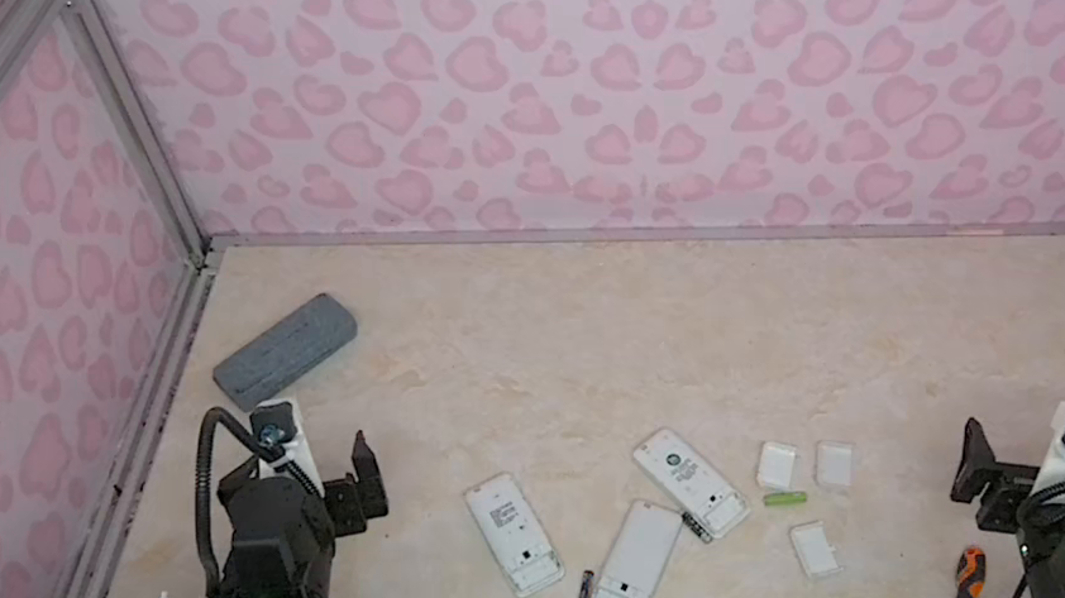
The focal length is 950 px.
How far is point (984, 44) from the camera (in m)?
1.064
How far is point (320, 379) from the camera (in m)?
1.090
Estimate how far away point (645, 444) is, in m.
1.017
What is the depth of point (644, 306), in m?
1.158
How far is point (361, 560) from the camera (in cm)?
94.3
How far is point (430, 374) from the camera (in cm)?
109.1
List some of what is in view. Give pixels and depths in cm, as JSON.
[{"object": "grey rectangular sponge block", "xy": [313, 334], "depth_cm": 108.9}]
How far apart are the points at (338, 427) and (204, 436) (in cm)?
39.7
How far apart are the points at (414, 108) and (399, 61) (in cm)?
6.0
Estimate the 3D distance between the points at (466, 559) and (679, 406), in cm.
29.3
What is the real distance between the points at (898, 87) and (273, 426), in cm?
78.9
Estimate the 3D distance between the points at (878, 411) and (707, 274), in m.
0.272
